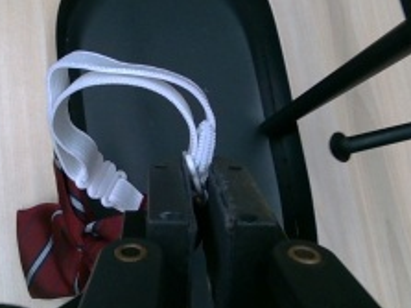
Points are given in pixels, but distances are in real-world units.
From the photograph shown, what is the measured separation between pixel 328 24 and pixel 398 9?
0.06 meters

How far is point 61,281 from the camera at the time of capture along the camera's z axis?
0.802 feet

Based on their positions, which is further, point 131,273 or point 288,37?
point 288,37

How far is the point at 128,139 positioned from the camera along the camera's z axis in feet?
0.94

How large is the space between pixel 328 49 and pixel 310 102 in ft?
0.42

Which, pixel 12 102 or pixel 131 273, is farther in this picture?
pixel 12 102

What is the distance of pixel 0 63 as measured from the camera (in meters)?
0.28

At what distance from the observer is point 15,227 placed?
0.860 feet

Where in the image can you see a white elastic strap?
(80, 155)

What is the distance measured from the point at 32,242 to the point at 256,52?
21.4 centimetres

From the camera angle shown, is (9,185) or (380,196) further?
(380,196)

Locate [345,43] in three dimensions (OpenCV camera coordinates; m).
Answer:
(0.111, -0.089, 0.339)

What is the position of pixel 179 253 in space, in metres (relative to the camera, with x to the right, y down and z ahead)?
(-0.005, 0.019, 0.075)

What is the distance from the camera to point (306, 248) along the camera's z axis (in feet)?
0.24

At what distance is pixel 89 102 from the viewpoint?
0.937ft

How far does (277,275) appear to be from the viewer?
69 millimetres

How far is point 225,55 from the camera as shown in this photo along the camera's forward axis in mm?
312

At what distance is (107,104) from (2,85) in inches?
3.08
